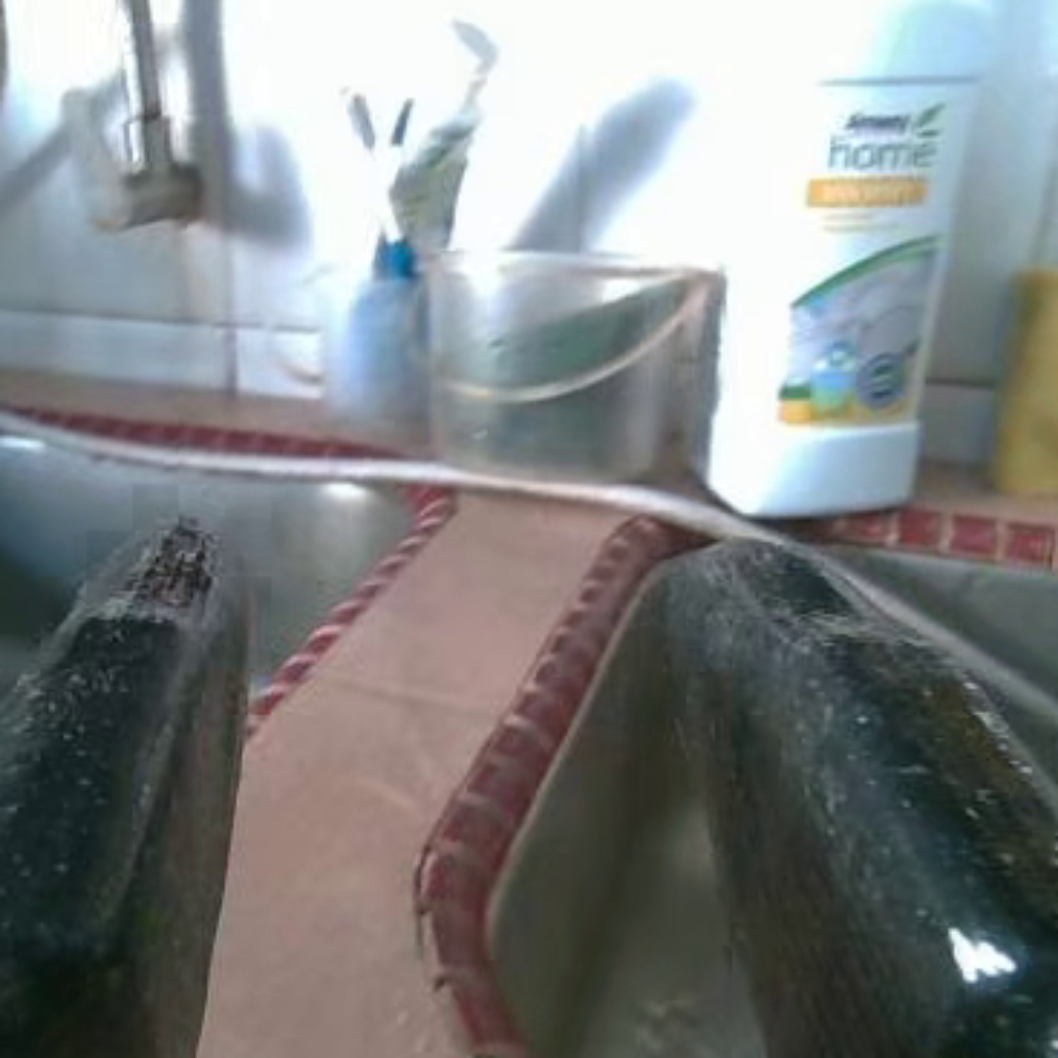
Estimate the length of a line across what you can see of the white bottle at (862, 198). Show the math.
True span ≈ 7.0 cm
Edge pixels: (759, 181), (953, 214)
Span in the image = √((953 − 759)² + (214 − 181)²) = 197 px
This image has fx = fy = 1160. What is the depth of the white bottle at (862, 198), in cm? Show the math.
Depth = focal length × true span ÷ span in the image = 1160 × 7.0 ÷ 197 = 41.2 cm
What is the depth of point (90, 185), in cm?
56.1
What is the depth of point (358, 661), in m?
0.359
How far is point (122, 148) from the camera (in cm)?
56.9
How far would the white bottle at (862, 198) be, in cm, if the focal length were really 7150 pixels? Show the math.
Depth = focal length × true span ÷ span in the image = 7150 × 7.0 ÷ 197 = 254.1 cm
